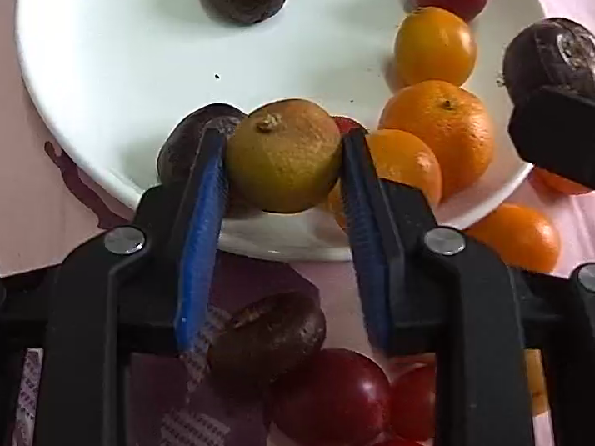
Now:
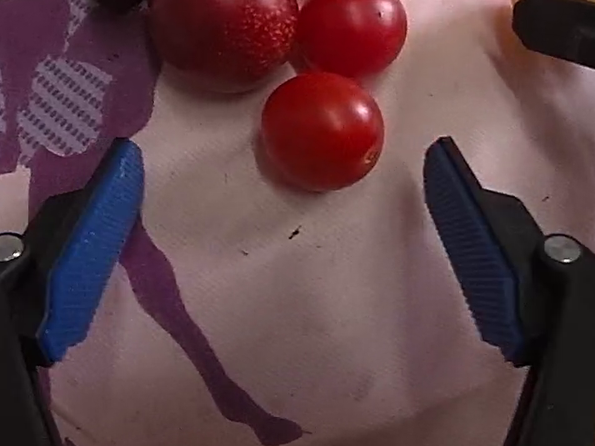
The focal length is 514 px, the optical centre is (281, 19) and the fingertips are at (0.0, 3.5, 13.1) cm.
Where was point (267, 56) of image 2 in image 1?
[367, 437]
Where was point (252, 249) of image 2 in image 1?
out of view
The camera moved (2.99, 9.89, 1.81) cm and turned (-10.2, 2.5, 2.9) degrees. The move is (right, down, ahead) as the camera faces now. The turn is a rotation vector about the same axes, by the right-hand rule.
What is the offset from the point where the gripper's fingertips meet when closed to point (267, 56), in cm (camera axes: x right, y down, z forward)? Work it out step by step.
Match in image 1: (367, 437)
Lens distortion: too large to triangulate
Depth by eye ~ 12.4 cm
Right of the camera = (x - centre x) * depth / focal length = (267 - 281) * 12.4 / 514 = -0.3 cm
Down from the camera = (y - centre y) * depth / focal length = (56 - 19) * 12.4 / 514 = 0.9 cm
From the fingertips = (right, down, depth) - fingertips = (-0.3, 0.9, 12.4) - (0.0, 3.5, 13.1) = (-0.3, -2.6, -0.7) cm
Between the fingers? no
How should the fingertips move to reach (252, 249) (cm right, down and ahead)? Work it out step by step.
Match in image 1: out of view, so can't triangulate
Depth by eye ~ 11.8 cm
Right of the camera ~ -0.7 cm
Down from the camera ~ 5.7 cm
From the fingertips = (right, down, depth) - fingertips = (-0.7, 5.7, 11.8) - (0.0, 3.5, 13.1) = (-0.7, 2.2, -1.3) cm
Between the fingers? no
